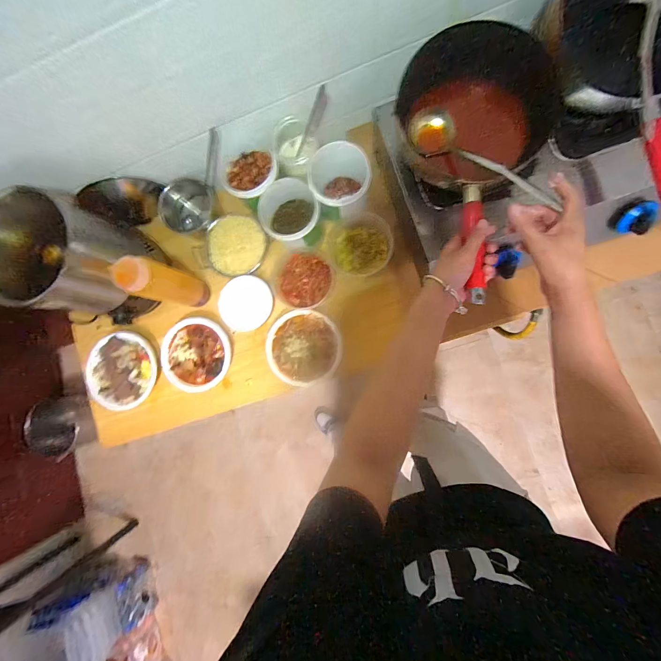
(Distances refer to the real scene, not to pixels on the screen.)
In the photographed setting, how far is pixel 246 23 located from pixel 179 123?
0.670 feet

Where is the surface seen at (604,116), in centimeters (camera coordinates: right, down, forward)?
(39.5, -30.8, 44.3)

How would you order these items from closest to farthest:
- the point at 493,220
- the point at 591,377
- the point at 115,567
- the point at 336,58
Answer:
the point at 591,377
the point at 493,220
the point at 336,58
the point at 115,567

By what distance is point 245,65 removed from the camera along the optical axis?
56.9cm

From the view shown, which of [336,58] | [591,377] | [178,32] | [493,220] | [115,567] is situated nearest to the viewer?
[591,377]

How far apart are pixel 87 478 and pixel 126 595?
547 millimetres

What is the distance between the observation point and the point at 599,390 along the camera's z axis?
0.340m

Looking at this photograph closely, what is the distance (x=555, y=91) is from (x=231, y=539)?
1966 millimetres

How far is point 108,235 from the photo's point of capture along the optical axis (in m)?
0.675

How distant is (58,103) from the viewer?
0.484 m

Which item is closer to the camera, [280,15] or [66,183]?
[280,15]

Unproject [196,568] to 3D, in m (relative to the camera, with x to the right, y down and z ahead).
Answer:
(-0.667, 1.183, 1.530)

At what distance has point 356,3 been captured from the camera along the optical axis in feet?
1.688

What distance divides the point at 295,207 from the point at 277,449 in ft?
4.098

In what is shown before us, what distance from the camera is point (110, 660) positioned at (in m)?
1.316

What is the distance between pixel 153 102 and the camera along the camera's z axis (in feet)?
1.798

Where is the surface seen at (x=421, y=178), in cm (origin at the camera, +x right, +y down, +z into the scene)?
(15.6, -25.9, 52.6)

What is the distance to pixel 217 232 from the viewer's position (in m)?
0.663

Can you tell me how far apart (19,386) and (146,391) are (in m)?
0.957

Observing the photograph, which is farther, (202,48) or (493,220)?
(202,48)

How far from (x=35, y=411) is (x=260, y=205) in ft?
4.866

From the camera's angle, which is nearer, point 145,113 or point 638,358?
point 145,113

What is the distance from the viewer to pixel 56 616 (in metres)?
1.241
